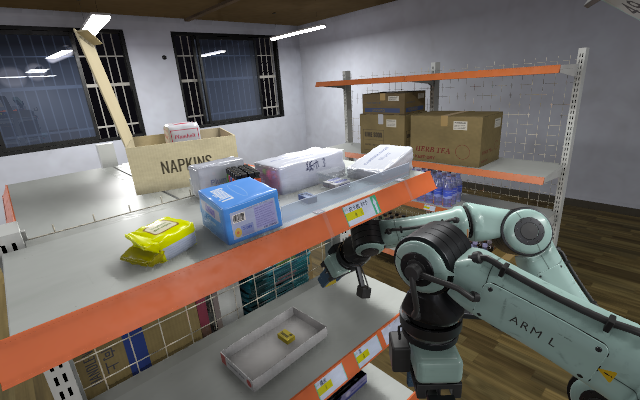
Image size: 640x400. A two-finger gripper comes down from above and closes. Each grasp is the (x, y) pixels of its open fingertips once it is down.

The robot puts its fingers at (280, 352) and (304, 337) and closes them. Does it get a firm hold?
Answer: No

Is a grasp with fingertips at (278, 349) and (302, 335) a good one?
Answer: Yes

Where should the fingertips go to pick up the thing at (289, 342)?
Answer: [[275, 344], [299, 336]]

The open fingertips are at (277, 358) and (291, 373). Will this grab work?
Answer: Yes

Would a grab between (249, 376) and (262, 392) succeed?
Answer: No

